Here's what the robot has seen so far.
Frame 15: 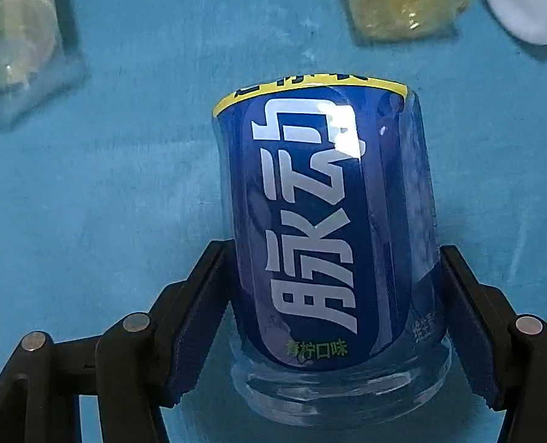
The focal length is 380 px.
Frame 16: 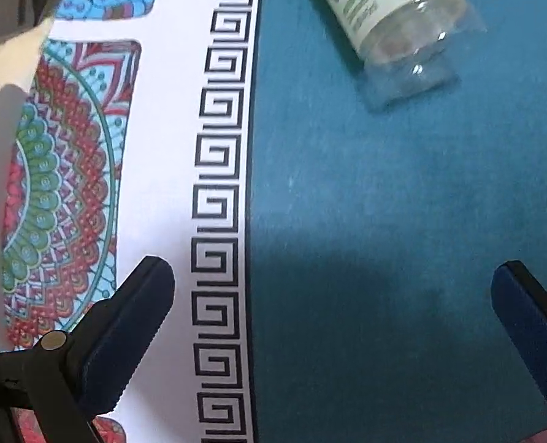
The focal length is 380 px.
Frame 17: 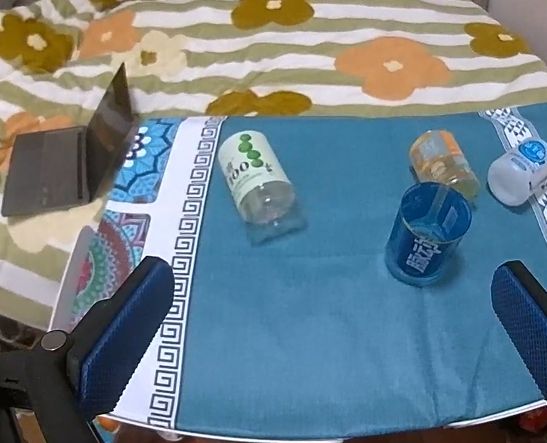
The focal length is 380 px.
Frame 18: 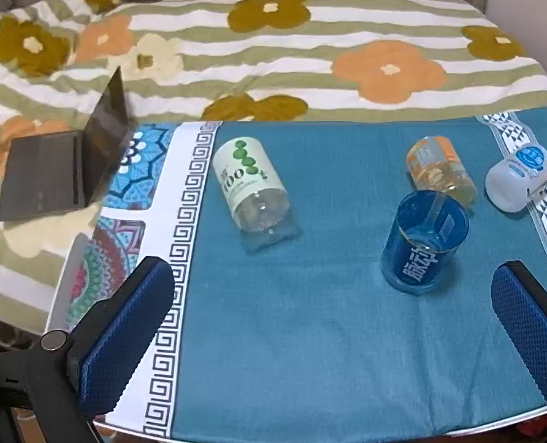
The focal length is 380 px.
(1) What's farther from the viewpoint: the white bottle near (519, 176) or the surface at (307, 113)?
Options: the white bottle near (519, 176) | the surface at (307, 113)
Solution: the surface at (307, 113)
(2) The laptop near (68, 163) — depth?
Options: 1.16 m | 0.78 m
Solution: 0.78 m
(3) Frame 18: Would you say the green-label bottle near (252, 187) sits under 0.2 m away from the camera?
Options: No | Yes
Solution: No
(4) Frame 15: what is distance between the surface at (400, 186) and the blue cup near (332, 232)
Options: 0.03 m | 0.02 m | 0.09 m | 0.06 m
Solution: 0.02 m
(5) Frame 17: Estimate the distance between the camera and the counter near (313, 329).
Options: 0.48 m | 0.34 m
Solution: 0.34 m
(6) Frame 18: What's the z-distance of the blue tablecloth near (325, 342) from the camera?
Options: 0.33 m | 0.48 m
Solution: 0.33 m
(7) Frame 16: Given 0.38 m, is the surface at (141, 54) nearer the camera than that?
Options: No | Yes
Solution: Yes
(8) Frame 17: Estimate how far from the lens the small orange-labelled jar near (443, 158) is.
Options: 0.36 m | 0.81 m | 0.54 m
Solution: 0.36 m
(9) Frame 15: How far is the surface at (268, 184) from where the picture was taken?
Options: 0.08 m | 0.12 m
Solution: 0.08 m
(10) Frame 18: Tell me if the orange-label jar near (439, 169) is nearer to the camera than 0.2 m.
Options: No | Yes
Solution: No
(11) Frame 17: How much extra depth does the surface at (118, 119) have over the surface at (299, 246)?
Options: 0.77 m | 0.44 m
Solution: 0.44 m
